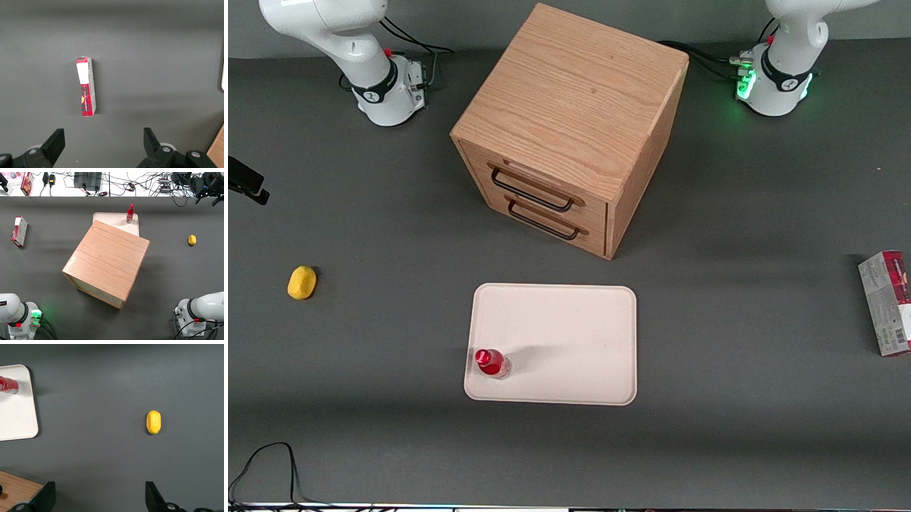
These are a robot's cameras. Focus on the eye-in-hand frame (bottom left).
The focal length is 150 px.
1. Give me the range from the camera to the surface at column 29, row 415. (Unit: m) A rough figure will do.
The depth is 0.56 m.
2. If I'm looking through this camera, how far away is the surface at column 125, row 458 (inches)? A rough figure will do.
Looks like 23 in.
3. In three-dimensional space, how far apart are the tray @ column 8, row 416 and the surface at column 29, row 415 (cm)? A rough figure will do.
roughly 8 cm
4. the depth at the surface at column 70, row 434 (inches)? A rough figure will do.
Roughly 22 in from the viewpoint.
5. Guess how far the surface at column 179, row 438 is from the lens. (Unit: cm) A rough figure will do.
Its depth is about 58 cm.
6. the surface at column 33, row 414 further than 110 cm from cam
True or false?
false
